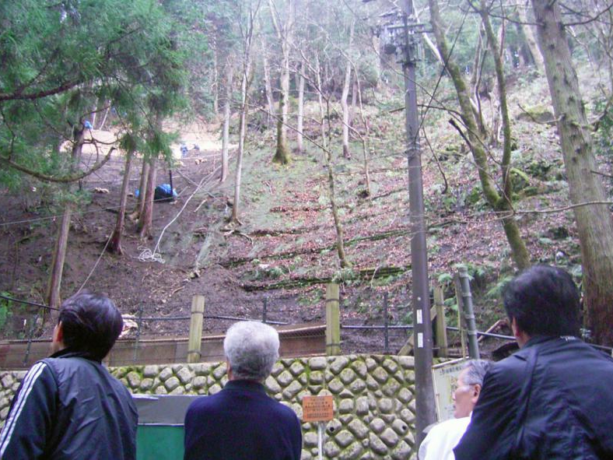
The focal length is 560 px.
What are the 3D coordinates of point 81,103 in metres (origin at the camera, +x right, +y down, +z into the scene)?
(-4.07, -2.28, 10.17)

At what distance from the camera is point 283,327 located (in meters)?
10.8

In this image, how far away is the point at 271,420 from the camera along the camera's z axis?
2352 millimetres

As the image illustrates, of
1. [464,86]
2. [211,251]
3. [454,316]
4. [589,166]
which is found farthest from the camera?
[211,251]

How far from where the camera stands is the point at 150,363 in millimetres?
10676

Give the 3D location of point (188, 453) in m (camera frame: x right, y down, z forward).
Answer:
(-0.49, 0.93, 2.34)

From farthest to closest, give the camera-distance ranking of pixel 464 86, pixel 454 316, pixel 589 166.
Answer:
pixel 454 316
pixel 464 86
pixel 589 166

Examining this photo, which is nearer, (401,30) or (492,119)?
(401,30)

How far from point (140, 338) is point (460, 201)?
31.7 feet

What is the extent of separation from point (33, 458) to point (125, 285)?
55.6 feet

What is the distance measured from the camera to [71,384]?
2021 millimetres

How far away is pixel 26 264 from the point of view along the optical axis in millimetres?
18872

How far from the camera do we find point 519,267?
885 centimetres

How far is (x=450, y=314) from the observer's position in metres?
12.3

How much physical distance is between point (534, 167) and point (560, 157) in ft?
3.47

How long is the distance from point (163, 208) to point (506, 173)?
54.8ft

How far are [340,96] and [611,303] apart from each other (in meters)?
25.5

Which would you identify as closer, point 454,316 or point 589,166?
point 589,166

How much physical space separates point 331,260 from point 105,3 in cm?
1071

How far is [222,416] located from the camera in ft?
7.65

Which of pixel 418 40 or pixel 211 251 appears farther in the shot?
pixel 211 251

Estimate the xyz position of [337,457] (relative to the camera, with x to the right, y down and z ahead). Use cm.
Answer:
(48, 353, 873)

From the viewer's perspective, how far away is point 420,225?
8.16 m
